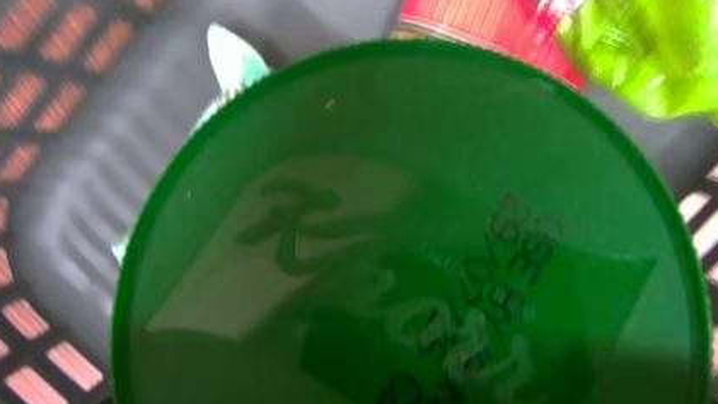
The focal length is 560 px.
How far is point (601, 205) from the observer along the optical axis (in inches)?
2.45

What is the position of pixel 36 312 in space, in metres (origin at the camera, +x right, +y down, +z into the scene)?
(-0.158, 0.054, 0.288)

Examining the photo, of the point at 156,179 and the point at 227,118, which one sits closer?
the point at 227,118

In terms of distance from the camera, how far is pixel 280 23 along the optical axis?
10.23 inches

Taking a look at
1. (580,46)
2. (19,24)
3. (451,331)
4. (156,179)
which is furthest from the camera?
(156,179)

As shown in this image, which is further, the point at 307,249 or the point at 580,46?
the point at 580,46

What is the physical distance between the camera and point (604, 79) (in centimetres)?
18.8

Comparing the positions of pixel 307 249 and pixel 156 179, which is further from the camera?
pixel 156 179

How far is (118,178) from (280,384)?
0.254m

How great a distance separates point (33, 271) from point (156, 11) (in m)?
0.146

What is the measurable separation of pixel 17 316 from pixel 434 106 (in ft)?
0.922

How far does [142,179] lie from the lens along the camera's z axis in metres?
0.284

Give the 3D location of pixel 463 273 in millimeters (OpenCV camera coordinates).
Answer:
(12, 8, 62)

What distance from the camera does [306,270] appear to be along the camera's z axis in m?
0.064

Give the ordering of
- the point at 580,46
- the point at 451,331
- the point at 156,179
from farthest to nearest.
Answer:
the point at 156,179 → the point at 580,46 → the point at 451,331

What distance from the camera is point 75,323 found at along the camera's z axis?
0.295m

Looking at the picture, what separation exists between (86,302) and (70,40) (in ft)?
0.441

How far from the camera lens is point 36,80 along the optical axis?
23.9 cm

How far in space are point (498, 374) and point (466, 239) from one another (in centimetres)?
1.5

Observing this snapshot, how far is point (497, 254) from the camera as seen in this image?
62 millimetres

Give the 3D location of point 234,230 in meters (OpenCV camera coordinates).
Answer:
(-0.014, 0.003, 0.066)

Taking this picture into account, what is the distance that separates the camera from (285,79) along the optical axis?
0.227 ft

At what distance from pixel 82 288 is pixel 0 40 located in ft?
0.443
